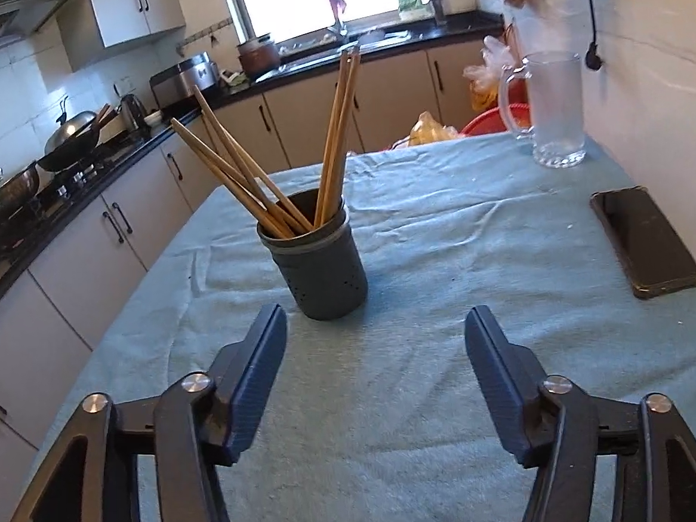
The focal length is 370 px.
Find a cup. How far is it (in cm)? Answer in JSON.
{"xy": [554, 86], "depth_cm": 41.1}
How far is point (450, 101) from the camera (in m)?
1.46
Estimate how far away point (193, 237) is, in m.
0.55
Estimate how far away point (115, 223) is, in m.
1.02
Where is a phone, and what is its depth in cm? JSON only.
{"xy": [657, 264], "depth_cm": 26.3}
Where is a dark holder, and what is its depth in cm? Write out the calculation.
Location: (319, 264)
Edges: (282, 276), (358, 254)
Size in the image = √((358 − 282)² + (276 − 254)²) = 79 px
True size ≈ 7.0 cm
Depth = focal length × true size ÷ size in the image = 370 × 7.0 ÷ 79 = 32.8 cm
